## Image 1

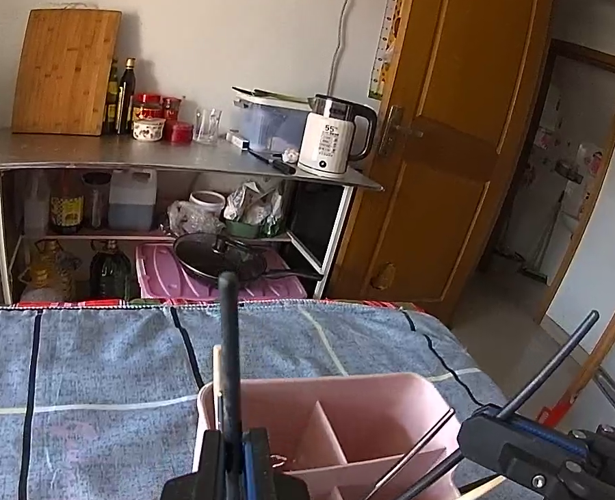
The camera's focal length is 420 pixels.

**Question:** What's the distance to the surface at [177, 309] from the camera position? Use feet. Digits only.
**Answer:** 1.6

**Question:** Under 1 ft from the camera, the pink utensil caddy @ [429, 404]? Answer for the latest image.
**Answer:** Yes.

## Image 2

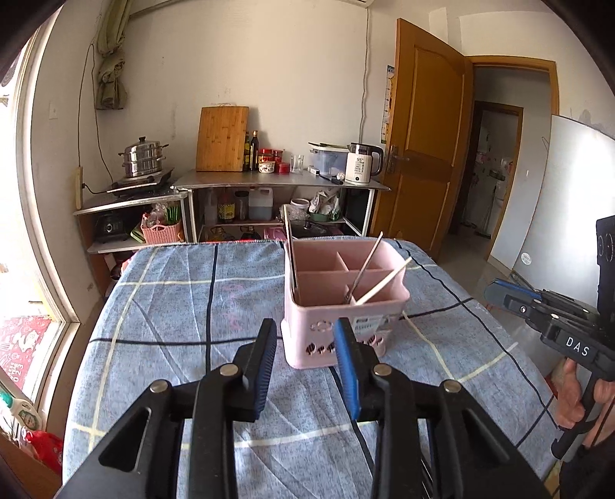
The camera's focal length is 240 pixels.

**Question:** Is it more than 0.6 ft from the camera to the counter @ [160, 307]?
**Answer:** Yes.

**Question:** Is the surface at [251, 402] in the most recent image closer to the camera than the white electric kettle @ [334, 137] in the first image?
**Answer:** Yes.

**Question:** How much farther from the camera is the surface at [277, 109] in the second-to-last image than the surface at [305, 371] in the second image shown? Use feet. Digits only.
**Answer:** 3.4

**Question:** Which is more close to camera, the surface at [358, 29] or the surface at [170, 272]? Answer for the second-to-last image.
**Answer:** surface at [170, 272]

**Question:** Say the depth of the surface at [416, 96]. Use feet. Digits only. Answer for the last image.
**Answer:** 3.6

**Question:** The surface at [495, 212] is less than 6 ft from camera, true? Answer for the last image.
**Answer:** No.

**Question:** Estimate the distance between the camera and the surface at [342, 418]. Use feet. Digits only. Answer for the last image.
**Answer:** 0.8

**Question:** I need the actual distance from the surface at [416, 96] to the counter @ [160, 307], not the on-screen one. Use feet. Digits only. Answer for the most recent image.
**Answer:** 5.5

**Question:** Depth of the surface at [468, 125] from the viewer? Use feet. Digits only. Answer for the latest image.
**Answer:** 4.2

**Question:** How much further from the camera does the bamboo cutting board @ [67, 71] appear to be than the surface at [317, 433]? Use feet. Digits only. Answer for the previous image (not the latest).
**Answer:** 2.9

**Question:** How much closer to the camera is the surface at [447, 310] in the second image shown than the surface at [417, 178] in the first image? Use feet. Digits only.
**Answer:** 3.7

